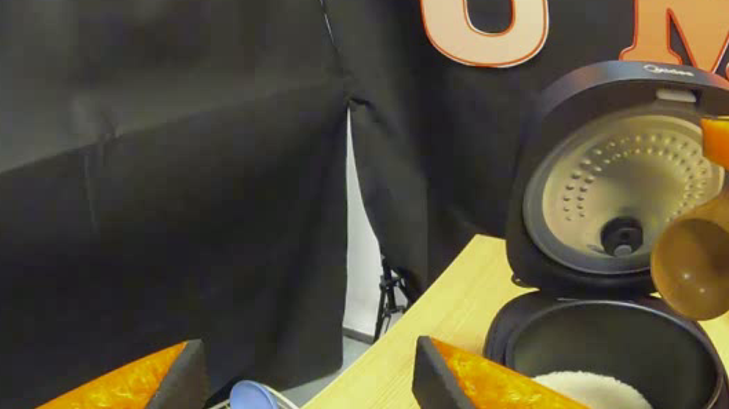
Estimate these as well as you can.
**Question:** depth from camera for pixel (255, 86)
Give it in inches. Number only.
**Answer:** 33.1

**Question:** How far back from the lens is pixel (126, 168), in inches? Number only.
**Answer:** 23.3

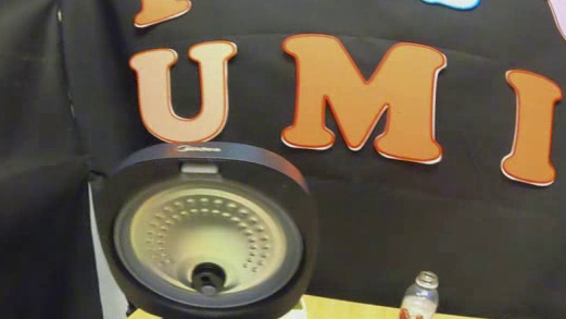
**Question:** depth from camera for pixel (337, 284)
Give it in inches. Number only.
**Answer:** 32.9

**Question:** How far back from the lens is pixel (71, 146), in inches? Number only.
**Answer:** 39.4

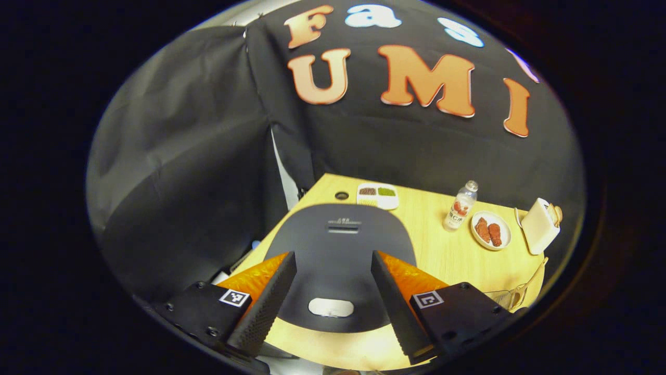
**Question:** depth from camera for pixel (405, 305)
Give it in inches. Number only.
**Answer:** 2.5

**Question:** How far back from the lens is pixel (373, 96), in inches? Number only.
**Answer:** 21.9

